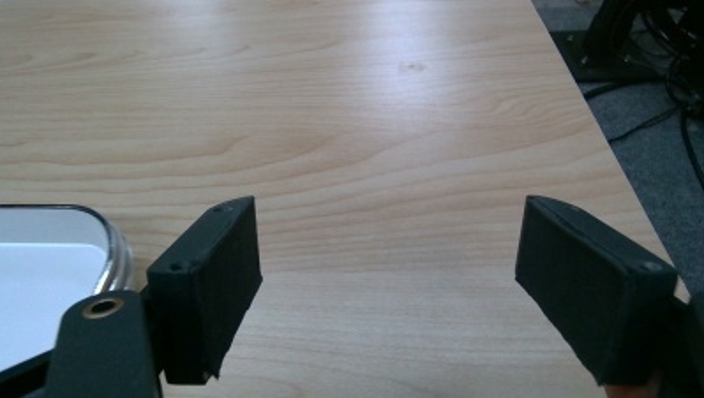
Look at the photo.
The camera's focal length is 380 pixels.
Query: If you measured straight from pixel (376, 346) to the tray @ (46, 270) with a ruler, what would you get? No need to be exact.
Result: Roughly 15 centimeters in a straight line.
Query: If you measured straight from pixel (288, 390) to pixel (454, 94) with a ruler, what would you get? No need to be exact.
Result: Roughly 18 centimeters in a straight line.
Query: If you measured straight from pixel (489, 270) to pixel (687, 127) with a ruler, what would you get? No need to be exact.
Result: Roughly 139 centimeters in a straight line.
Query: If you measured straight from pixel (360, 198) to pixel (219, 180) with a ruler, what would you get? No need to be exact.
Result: Roughly 8 centimeters in a straight line.
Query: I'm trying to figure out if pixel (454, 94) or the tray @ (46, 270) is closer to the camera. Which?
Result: That would be the tray @ (46, 270).
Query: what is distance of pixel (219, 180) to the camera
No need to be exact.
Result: Its depth is about 20 centimeters.
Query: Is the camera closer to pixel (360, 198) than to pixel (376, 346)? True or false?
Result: False
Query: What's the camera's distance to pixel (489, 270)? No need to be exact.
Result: Maybe 16 centimeters.
